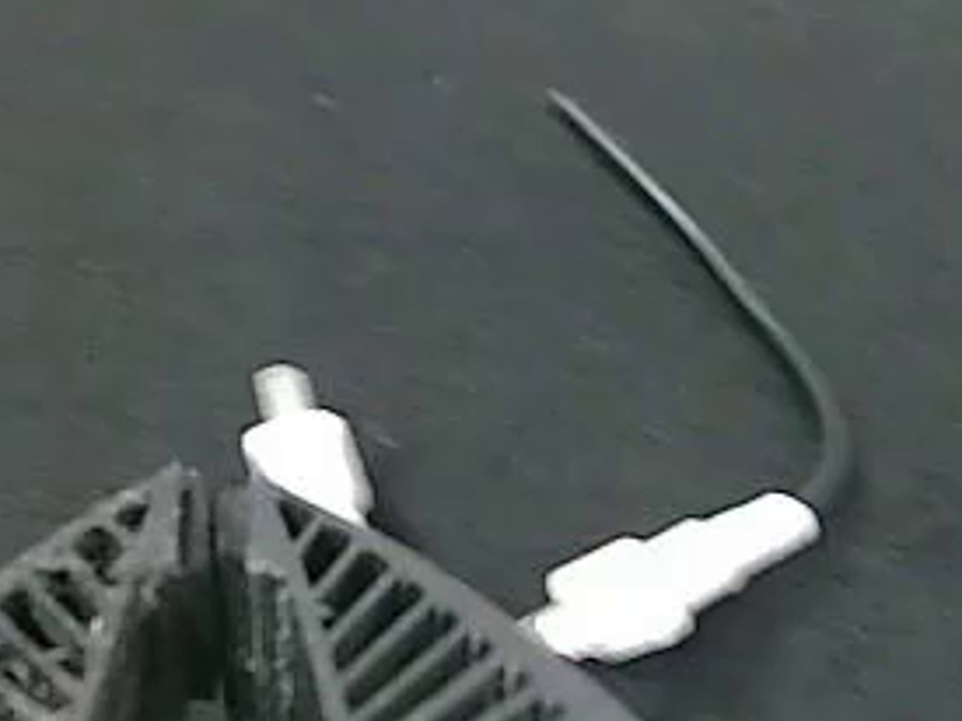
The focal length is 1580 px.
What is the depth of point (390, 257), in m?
0.321
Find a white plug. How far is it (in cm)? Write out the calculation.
Pixel: (631, 596)
Edges: (662, 533), (691, 630)
Span in pixels = sqrt((691 - 662)^2 + (630 - 533)^2) = 101 px
Real span: about 1.6 cm
Depth = focal length * real span / span in pixels = 1580 * 1.6 / 101 = 25.0 cm
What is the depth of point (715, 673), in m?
0.245
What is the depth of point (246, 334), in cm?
30.4
